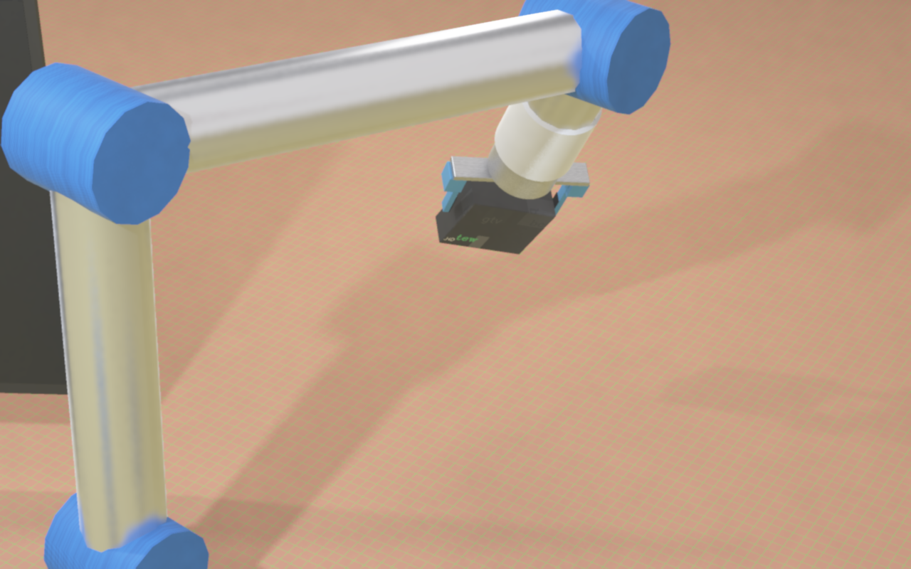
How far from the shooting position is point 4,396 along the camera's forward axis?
174.6cm

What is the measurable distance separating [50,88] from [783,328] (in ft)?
3.00

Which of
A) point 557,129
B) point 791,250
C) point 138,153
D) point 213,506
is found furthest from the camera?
point 791,250

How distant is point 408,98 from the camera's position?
1309 millimetres

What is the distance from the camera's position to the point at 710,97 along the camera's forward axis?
2318 millimetres

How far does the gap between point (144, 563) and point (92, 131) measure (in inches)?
14.00

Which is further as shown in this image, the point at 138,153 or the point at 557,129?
the point at 557,129

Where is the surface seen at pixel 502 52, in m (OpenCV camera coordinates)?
(0.036, -0.175, 1.350)

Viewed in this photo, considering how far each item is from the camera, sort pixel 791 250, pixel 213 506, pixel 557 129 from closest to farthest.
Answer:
pixel 557 129 < pixel 213 506 < pixel 791 250

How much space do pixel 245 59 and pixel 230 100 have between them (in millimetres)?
1198

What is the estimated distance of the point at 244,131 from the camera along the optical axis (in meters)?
1.24

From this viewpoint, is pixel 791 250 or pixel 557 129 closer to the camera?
pixel 557 129

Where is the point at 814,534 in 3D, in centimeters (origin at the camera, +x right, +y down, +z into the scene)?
(31.6, 22.0, 157.4)

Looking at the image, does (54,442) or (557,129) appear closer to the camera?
(557,129)

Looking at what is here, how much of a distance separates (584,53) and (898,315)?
2.125 ft

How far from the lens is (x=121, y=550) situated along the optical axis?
134.5cm

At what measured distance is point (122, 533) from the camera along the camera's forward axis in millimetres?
1341

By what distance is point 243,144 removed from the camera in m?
1.25

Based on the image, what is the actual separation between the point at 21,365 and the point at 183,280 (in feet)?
1.31

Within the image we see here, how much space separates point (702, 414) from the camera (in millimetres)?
1726

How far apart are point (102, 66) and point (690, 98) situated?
779 millimetres

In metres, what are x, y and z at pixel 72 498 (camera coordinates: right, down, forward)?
(-0.297, 0.166, 1.388)

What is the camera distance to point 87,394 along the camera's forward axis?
1.28 meters
